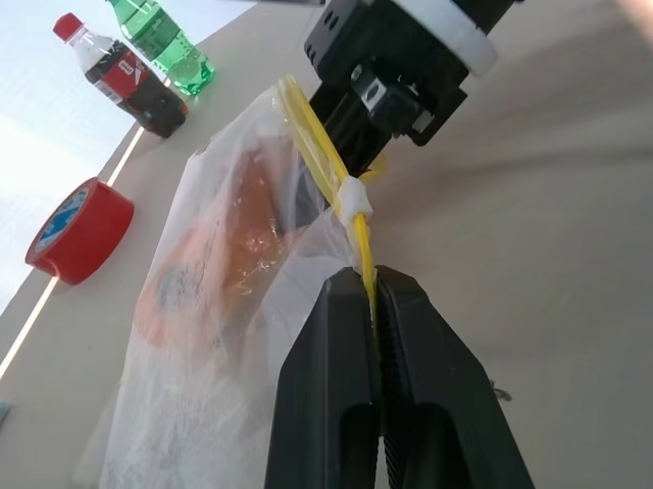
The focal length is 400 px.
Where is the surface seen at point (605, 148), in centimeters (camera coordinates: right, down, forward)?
(9.8, -3.5, 13.9)

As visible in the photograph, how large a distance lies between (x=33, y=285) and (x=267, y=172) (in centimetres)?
45.2

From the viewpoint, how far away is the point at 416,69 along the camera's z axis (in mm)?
136

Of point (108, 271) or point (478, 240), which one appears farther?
point (108, 271)

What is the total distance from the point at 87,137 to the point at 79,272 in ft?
1.439

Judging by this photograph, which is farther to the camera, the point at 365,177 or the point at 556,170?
the point at 365,177

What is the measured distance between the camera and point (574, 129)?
0.150m

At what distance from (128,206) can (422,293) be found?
1.363 ft

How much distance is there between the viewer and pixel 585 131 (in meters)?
0.147

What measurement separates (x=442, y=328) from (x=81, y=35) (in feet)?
1.643

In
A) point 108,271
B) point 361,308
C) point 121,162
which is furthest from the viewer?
point 121,162

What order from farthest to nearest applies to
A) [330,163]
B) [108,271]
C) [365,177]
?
[108,271] → [365,177] → [330,163]

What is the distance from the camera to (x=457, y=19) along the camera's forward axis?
0.118 meters

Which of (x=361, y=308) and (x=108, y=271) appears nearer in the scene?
(x=361, y=308)

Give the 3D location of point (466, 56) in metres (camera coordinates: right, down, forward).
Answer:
(0.044, -0.060, 0.124)

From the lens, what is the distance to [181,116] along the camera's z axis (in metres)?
0.489

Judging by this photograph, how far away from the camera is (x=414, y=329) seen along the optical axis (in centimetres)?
6.9

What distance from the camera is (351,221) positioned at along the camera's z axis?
0.326 ft

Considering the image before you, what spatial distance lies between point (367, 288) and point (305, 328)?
0.060ft

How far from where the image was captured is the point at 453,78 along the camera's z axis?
137 mm

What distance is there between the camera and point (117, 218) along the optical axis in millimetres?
402

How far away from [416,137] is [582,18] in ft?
0.338

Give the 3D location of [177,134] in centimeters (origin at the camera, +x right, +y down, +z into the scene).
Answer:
(-17.8, -13.5, 48.0)
